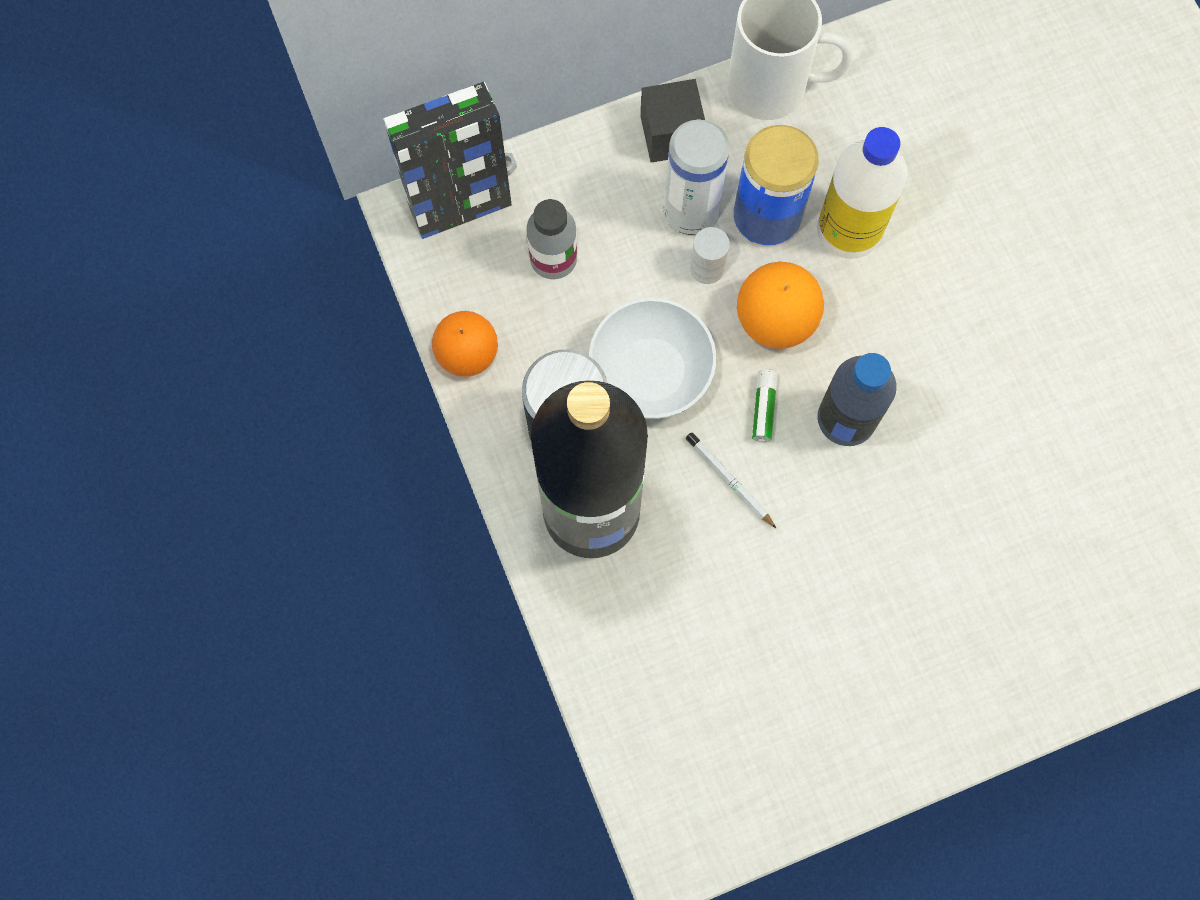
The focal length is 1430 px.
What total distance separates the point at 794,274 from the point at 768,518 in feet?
0.726

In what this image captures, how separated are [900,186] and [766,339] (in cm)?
17.8

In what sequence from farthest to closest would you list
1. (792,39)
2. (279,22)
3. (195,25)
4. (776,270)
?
(195,25)
(279,22)
(792,39)
(776,270)

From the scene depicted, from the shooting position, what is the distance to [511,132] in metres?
2.096

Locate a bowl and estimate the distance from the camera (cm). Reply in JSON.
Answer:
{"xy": [656, 355], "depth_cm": 133.3}

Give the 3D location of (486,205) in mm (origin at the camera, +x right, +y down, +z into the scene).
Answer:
(-108, -233, 1360)

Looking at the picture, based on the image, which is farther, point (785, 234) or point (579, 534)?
point (785, 234)

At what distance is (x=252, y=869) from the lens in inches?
71.67

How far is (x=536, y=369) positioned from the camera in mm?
1217

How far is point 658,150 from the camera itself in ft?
4.505

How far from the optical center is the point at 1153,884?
181.3 centimetres

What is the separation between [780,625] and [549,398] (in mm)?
337

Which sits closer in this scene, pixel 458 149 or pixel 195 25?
pixel 458 149

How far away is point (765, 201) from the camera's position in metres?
1.279

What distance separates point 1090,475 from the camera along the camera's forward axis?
130.3 cm

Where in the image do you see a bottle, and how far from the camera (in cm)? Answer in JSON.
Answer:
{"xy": [857, 399], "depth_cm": 121.4}

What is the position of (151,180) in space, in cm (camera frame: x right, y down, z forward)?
(-66.0, -39.7, 209.8)

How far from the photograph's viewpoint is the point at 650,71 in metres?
2.091

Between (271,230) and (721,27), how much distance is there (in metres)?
0.715
